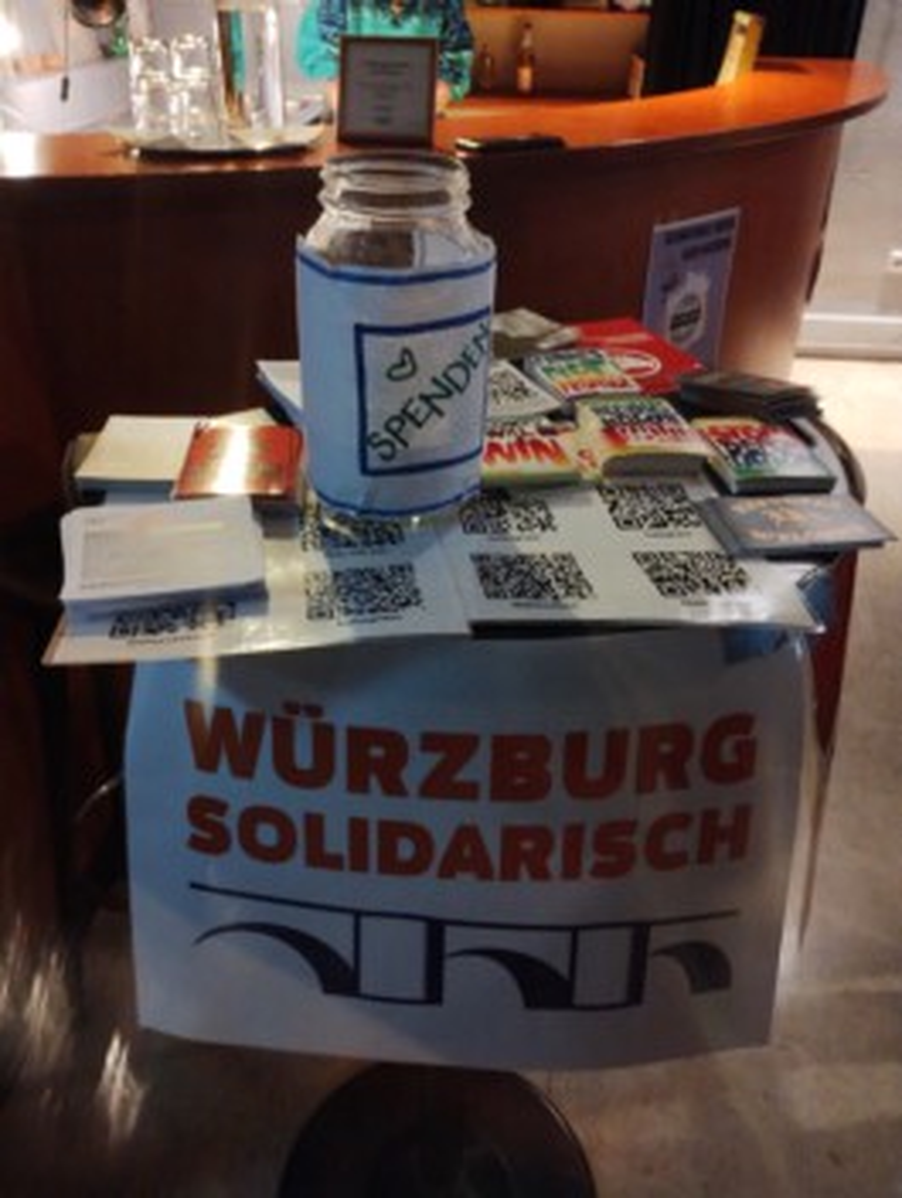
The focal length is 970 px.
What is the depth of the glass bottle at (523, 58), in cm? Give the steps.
Endpoints: (525, 23), (525, 95)
Physical span ≈ 27.4 cm
Span in the image = 95 - 23 = 72 px
Depth = focal length * physical span / span in the image = 970 * 27.4 / 72 = 369.1 cm
